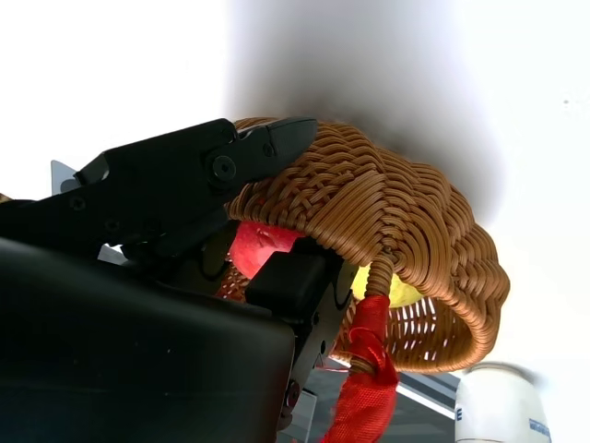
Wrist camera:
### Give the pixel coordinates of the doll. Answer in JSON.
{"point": null}

### what is distance of the surface at x=286, y=201 to the camera
Use cm. Answer in JSON.
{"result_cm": 13.5}

### Where in the image can you see the wicker wall? Answer in JSON.
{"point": [407, 222]}

### What is the direct line distance between the surface at x=109, y=65 and the surface at x=569, y=148? Use cm. Answer in JSON.
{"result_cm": 27.6}

